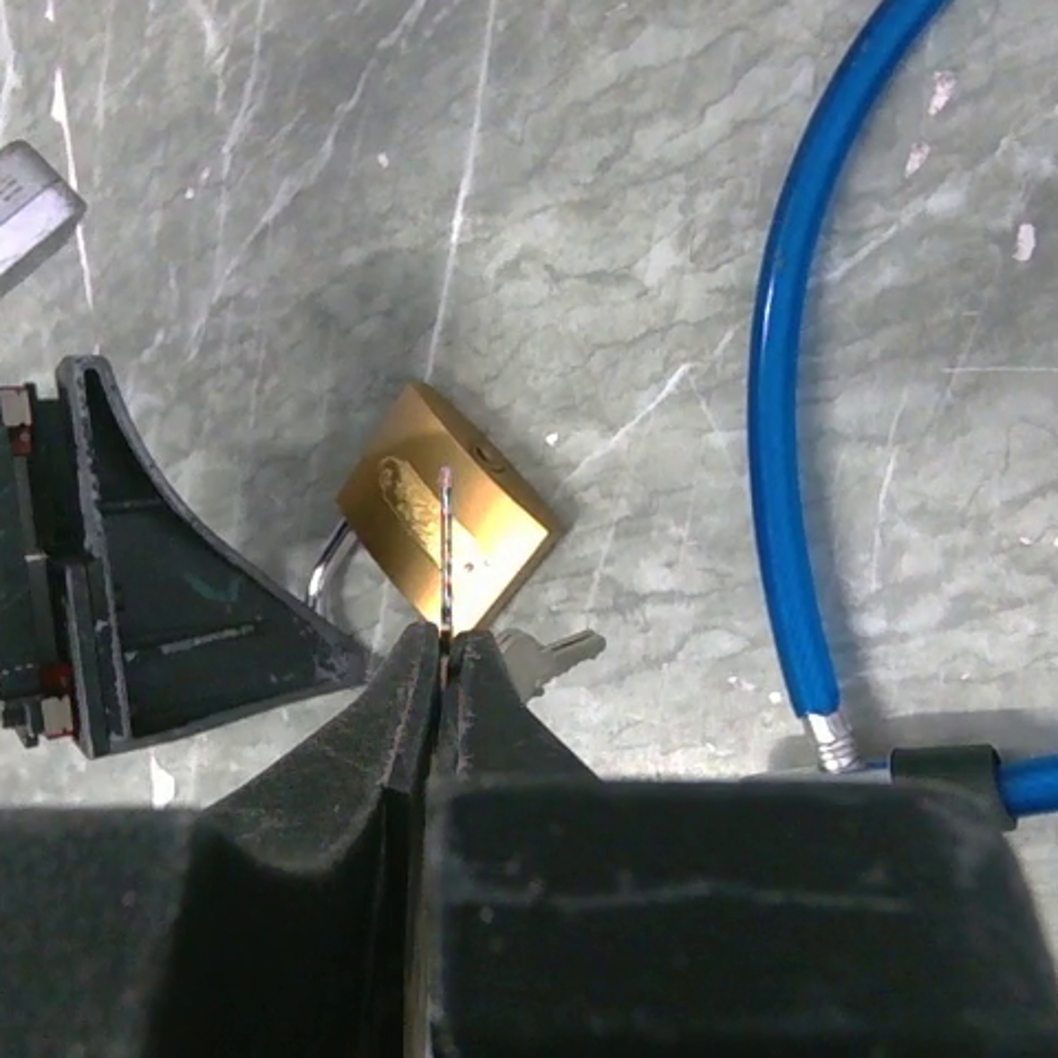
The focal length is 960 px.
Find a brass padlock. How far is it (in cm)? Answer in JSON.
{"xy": [510, 530], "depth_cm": 27.6}
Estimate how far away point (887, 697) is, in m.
0.239
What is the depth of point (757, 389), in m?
0.237
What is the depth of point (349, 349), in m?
0.323
